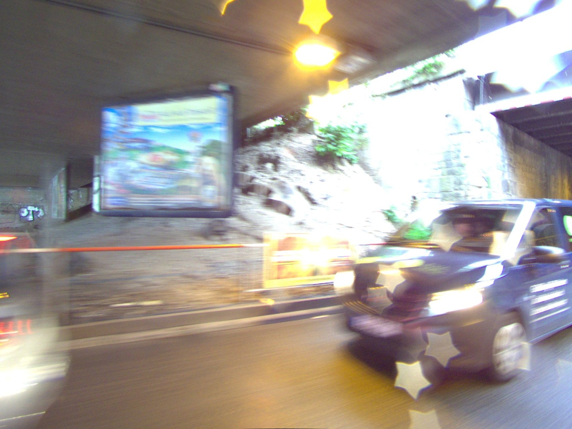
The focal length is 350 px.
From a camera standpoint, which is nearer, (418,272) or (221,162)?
(418,272)

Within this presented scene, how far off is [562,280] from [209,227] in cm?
646

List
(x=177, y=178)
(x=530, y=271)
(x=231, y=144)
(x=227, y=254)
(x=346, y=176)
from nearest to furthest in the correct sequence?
(x=530, y=271), (x=227, y=254), (x=231, y=144), (x=177, y=178), (x=346, y=176)

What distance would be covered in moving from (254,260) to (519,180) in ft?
32.8

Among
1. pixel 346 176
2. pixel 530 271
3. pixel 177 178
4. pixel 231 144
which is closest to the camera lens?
pixel 530 271

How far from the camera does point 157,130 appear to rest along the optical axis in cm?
866

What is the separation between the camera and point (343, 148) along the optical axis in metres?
12.1

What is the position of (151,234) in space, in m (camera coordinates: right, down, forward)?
(-3.23, 0.47, 8.45)

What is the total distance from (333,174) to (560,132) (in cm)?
863

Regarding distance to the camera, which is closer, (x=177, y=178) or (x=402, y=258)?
(x=402, y=258)

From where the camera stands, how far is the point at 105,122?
9.15 meters

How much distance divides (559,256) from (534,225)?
92cm

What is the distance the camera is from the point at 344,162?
1279 cm

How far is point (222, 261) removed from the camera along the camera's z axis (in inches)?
282

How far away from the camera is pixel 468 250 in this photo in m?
3.69

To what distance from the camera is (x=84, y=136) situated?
14311 millimetres

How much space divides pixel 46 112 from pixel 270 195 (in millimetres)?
7331

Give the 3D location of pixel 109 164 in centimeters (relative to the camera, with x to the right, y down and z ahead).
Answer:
(-455, -125, 909)

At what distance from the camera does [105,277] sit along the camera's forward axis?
6.15 metres

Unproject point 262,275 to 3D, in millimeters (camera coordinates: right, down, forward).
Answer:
(-446, 1114, 6740)

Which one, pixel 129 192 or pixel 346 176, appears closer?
pixel 129 192

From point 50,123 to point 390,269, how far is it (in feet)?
42.5

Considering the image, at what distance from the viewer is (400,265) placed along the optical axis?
3738 mm
